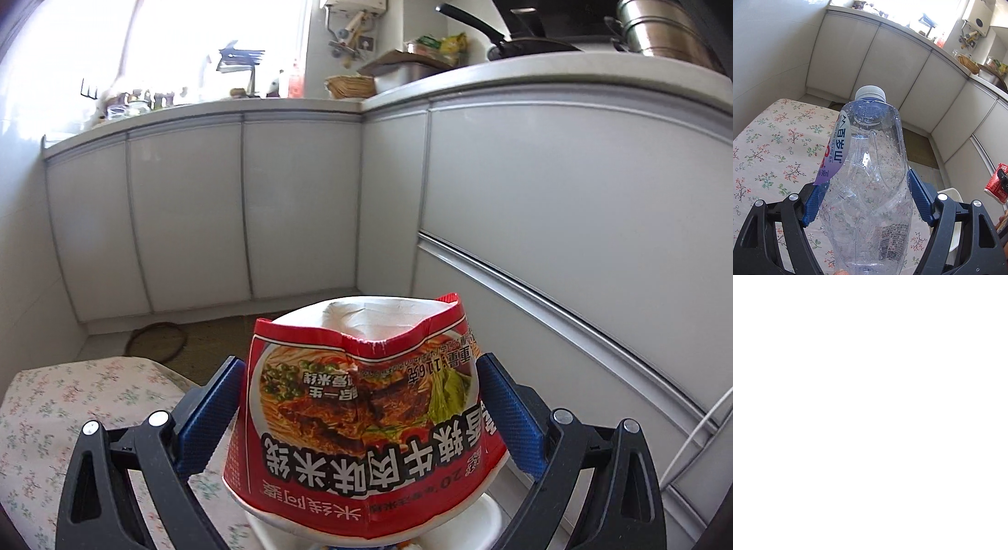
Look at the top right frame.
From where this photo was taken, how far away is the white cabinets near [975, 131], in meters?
0.641 metres or so.
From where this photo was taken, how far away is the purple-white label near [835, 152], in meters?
0.090 metres or so.
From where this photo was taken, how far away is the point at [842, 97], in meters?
0.988 metres or so.
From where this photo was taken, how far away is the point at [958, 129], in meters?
0.805 metres or so.
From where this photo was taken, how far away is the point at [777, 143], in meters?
0.288 metres or so.
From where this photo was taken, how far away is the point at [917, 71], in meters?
0.808 metres or so.
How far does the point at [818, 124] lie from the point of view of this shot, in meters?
It's roughly 0.398 metres from the lens.
